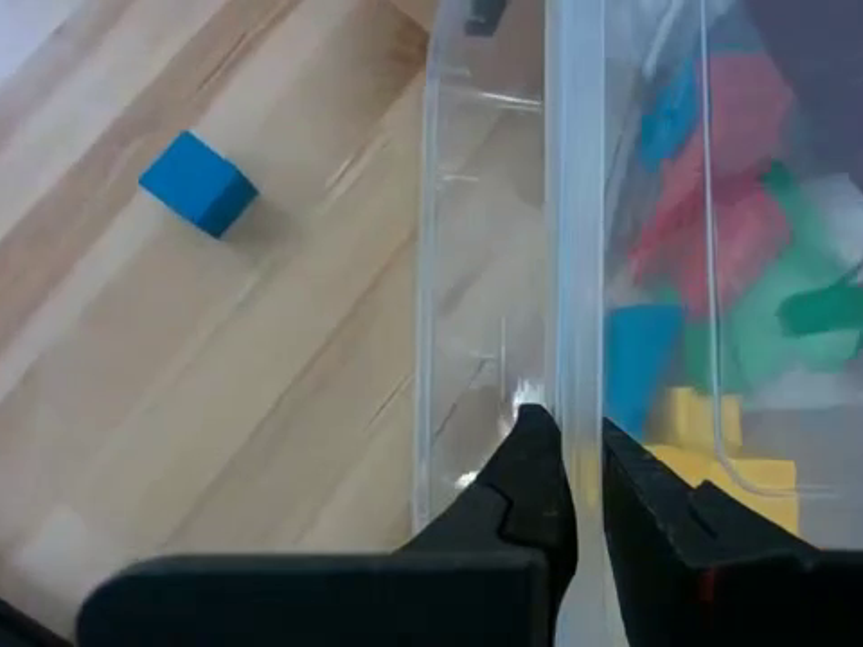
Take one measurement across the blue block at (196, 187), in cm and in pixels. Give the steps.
Physical size ≈ 3.0 cm
Opposite edges: (178, 212), (221, 156)
Size in pixels = √((221 − 178)² + (212 − 156)²) = 71 px
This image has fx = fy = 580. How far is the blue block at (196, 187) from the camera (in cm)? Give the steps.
Distance from the camera = focal length × physical size ÷ size in pixels = 580 × 3.0 ÷ 71 = 24.5 cm
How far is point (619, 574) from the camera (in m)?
0.08
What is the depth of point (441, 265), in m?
0.29
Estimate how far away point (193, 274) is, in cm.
26.8
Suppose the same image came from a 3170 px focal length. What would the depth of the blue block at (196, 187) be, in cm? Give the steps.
Distance from the camera = focal length × physical size ÷ size in pixels = 3170 × 3.0 ÷ 71 = 133.9 cm
